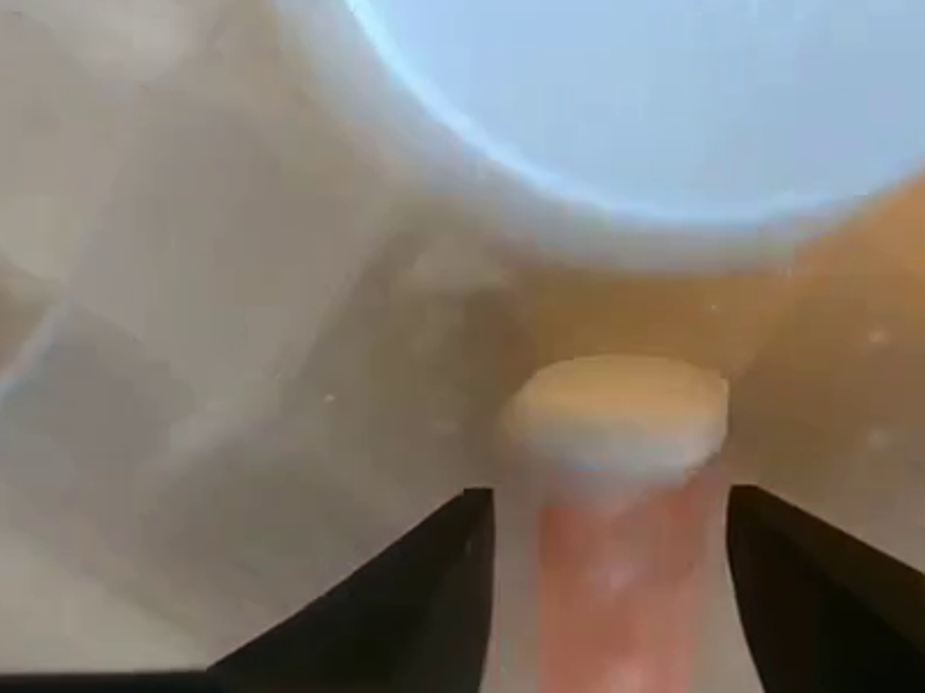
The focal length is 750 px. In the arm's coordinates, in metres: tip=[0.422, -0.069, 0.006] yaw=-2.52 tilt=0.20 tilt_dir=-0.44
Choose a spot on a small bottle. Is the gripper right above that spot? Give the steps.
Small bottle: pixel (611, 595)
Going straight down, the gripper lands at: (627, 508)
Error right in the picture ≈ -0.002 m
Error up in the picture ≈ -0.015 m
Picture right, in the arm's axes = (cos(yaw), sin(yaw)) = (cos(-2.52), sin(-2.52)) = (-0.813, -0.582)
Picture up, in the arm's axes = (-sin(yaw), cos(yaw)) = (0.582, -0.813)
Move = error right × picture right + error up × picture up = -0.002 × (-0.813, -0.582) + (-0.015) × (0.582, -0.813) = (-0.007, 0.013) m
New position = tip + move = (0.422, -0.069) + (-0.007, 0.013) = (0.415, -0.056) m
Length of the move = √((-0.007)² + 0.013²) = 0.015 m
Lined up (within 0.02 m)? 0.015 < 0.02, so yes
